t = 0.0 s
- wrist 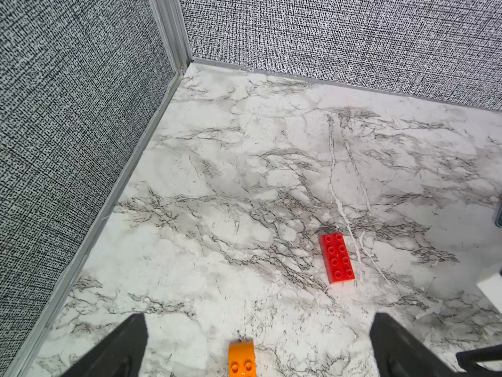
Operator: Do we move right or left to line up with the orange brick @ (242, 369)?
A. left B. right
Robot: A
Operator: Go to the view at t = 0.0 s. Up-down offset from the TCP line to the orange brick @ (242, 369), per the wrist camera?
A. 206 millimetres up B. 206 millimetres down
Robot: B
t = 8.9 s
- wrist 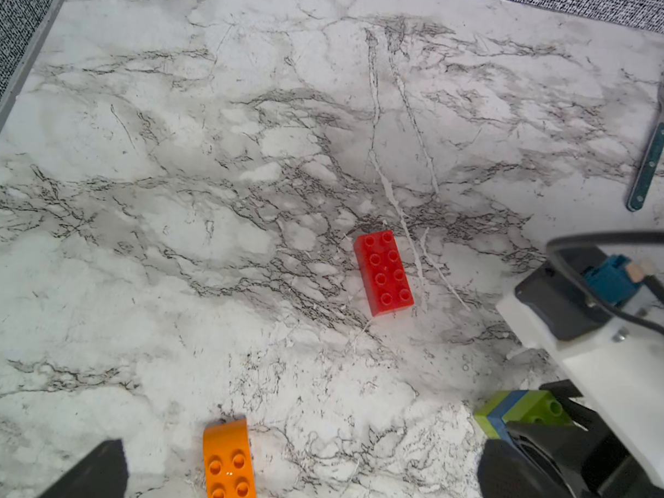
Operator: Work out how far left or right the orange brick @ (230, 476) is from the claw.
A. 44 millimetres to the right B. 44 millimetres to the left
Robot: B
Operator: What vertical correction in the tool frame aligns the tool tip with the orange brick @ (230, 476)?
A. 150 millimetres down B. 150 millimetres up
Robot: A
